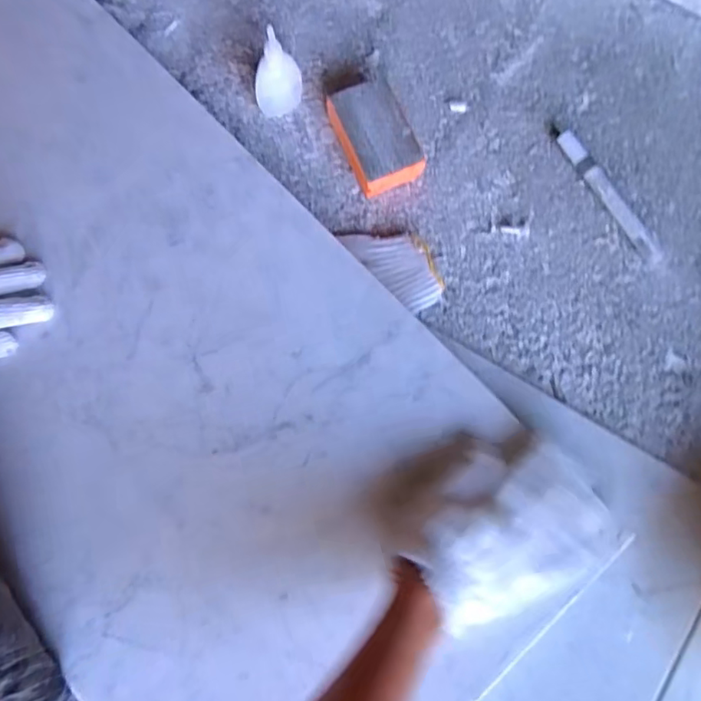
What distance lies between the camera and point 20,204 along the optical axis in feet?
1.591

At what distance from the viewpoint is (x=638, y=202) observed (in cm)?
52.1

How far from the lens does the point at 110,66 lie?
1.713 feet

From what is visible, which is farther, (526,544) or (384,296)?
(384,296)

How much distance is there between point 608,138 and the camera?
0.534m

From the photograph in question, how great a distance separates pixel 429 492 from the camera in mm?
415

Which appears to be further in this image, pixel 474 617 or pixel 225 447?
pixel 225 447

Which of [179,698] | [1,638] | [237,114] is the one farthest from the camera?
[237,114]

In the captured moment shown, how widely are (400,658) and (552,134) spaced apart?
1.539 feet

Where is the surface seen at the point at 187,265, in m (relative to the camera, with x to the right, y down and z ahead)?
(-0.142, -0.073, 0.472)

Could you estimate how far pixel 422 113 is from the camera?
0.534m

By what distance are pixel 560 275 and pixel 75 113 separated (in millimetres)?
473

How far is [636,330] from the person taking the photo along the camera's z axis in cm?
49.7

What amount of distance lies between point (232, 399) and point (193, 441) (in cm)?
4.6

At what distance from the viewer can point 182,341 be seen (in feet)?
1.507

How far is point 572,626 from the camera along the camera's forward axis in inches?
17.43

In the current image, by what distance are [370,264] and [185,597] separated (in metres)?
0.317

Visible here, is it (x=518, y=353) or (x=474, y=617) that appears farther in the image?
(x=518, y=353)

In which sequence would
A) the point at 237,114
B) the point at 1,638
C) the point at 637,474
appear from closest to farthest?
the point at 1,638, the point at 637,474, the point at 237,114

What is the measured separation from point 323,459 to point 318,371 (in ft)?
0.240

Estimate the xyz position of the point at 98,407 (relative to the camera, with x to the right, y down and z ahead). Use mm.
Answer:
(-210, 48, 448)

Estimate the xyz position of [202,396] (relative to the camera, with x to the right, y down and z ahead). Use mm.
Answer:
(-123, 39, 452)

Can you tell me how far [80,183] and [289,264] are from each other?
0.207 m
